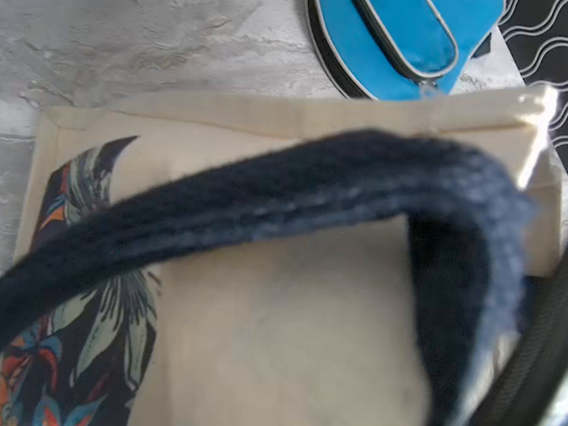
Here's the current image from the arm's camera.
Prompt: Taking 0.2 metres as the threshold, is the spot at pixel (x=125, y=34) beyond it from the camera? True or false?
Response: true

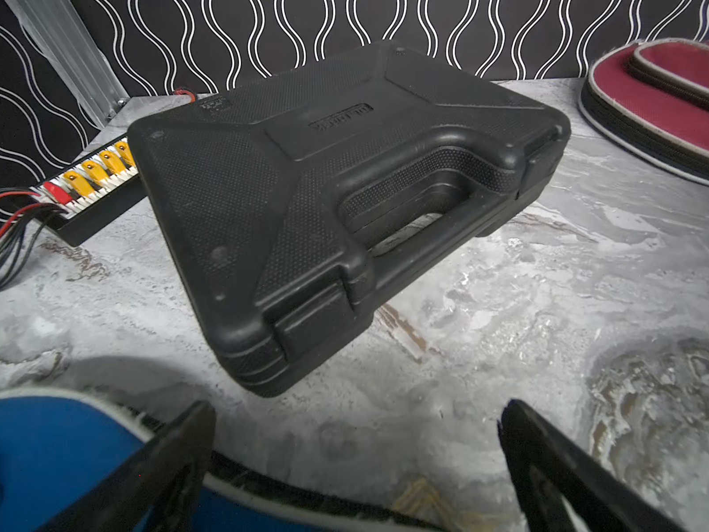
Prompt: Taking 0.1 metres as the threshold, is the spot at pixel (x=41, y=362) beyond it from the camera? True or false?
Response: true

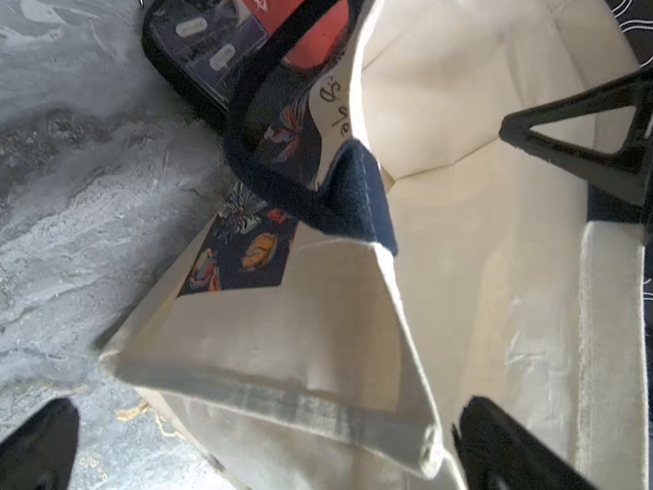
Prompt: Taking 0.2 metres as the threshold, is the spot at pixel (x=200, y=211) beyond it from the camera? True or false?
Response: true

